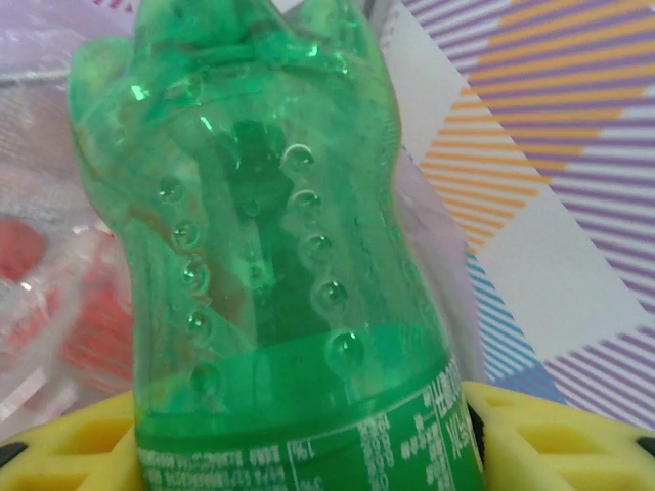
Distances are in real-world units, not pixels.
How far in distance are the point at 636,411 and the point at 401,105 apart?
0.26m

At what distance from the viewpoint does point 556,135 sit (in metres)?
0.22

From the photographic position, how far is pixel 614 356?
221 mm

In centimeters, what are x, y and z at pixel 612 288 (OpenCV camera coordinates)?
(15.4, 2.2, 21.2)

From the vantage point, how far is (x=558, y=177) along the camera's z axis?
0.732 feet

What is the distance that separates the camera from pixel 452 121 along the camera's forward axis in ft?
0.94

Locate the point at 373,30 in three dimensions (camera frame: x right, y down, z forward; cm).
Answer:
(4.0, -17.3, 31.9)

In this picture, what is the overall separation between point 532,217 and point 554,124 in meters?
0.06

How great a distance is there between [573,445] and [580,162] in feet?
0.61

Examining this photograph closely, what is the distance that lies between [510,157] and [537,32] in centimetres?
7.0

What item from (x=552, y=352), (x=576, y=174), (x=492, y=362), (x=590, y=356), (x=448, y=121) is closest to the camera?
(x=576, y=174)

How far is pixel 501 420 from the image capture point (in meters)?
0.07

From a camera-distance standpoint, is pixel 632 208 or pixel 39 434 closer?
pixel 39 434

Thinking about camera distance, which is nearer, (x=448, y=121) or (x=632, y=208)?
(x=632, y=208)

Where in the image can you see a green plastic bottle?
[276, 256]

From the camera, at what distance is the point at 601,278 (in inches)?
8.52

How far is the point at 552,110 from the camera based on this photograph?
21.5cm

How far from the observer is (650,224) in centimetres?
18.7
